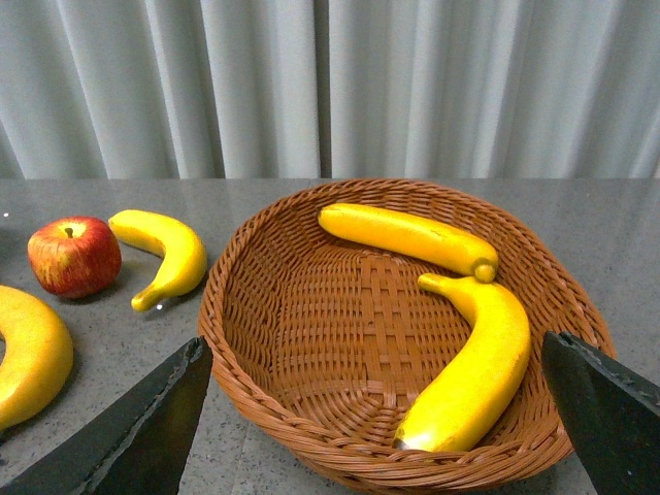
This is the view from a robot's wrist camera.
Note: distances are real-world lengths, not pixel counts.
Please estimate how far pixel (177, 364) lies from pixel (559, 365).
0.086 m.
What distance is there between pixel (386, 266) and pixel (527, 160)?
0.412 m.
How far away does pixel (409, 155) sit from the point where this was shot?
0.663 m.
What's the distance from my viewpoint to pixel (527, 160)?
0.670 m.
